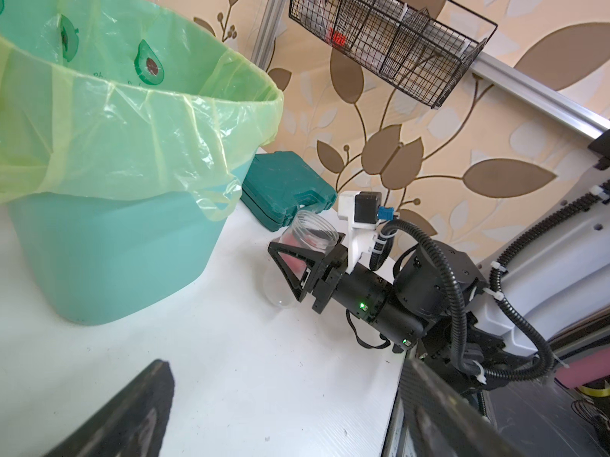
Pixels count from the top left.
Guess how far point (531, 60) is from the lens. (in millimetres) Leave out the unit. 511
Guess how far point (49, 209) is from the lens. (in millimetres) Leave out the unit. 153
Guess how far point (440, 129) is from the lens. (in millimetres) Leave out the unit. 613
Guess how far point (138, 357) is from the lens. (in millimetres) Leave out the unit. 267
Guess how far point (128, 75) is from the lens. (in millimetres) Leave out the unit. 288
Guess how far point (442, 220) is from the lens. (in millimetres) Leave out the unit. 670
